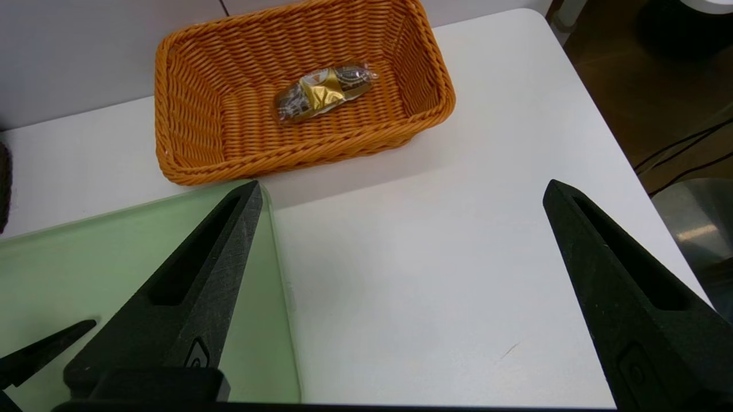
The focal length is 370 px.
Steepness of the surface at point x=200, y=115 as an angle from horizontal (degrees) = 71
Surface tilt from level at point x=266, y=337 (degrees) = 1
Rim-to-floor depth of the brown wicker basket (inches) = 3.3
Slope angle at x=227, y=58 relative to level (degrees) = 78
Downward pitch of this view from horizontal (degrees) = 67
